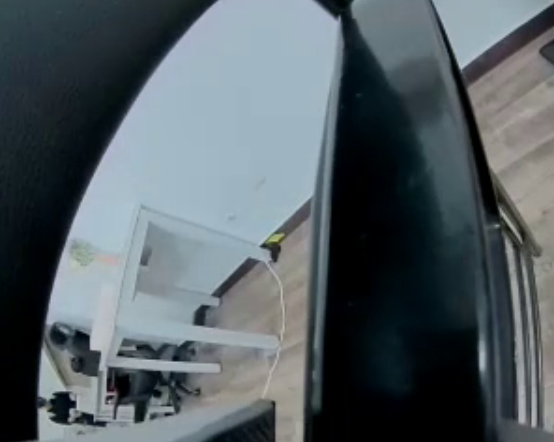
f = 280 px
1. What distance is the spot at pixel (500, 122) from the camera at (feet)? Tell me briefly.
Roughly 2.4 feet from the viewpoint.
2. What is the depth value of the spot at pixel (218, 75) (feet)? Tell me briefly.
Estimated at 3.0 feet.
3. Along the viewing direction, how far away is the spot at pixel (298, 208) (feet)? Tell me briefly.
Estimated at 4.7 feet.
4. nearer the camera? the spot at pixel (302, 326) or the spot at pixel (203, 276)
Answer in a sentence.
The spot at pixel (302, 326) is the nearer one.
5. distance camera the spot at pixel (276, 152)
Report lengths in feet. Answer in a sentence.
The camera is 3.8 feet from the spot at pixel (276, 152).
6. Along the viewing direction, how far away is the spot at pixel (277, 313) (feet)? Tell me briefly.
4.8 feet or so.
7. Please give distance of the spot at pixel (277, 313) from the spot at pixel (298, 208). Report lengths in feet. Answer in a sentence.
I'd say 1.8 feet.
